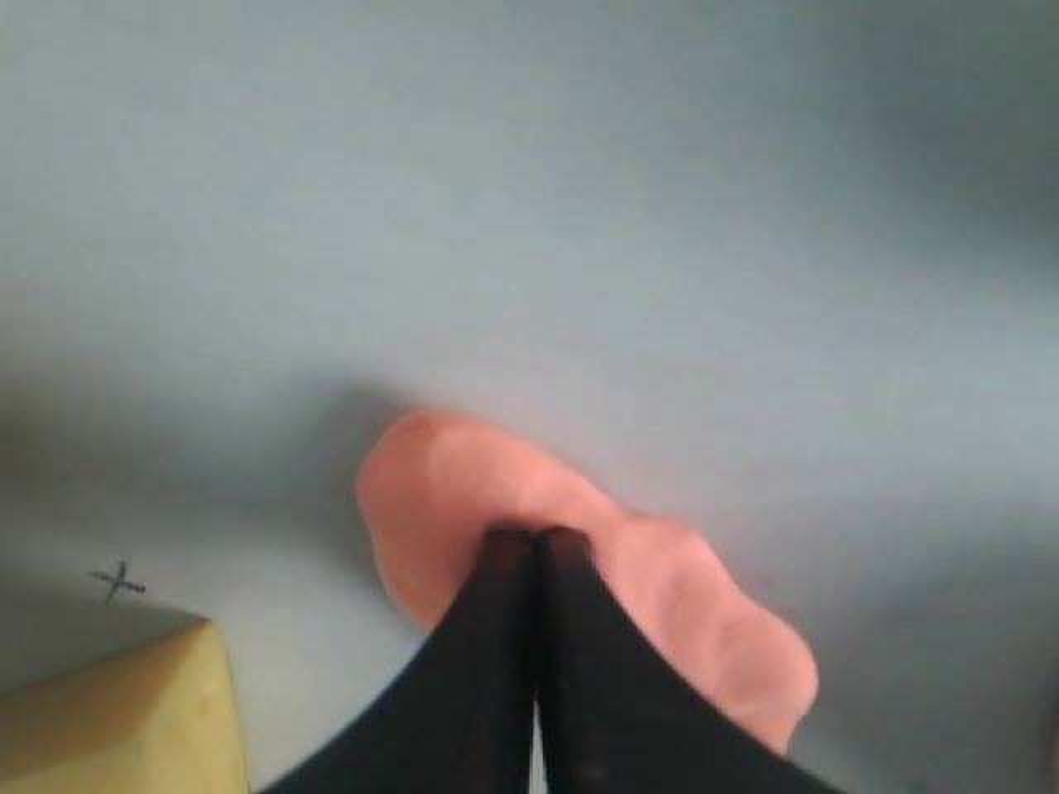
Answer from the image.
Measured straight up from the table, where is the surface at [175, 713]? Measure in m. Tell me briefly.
Its height is 0.020 m.

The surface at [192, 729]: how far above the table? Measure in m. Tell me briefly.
Its height is 0.017 m.

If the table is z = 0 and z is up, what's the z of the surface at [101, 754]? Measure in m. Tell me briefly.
Its height is 0.030 m.

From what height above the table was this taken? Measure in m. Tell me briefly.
It's 0.126 m up.

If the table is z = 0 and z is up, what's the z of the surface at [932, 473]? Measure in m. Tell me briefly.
It's 0.000 m up.

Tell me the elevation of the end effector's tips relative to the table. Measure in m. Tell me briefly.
I'd estimate 0.021 m.

